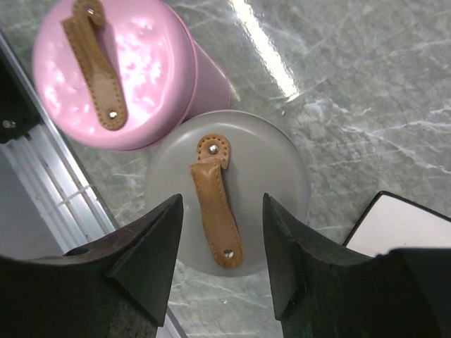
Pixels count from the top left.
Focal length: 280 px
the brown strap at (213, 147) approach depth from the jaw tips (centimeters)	3.0
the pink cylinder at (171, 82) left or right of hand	left
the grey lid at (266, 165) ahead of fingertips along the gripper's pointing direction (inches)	0.9
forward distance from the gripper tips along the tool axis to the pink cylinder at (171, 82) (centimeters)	6.3
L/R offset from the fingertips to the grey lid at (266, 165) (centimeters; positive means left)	-2.6
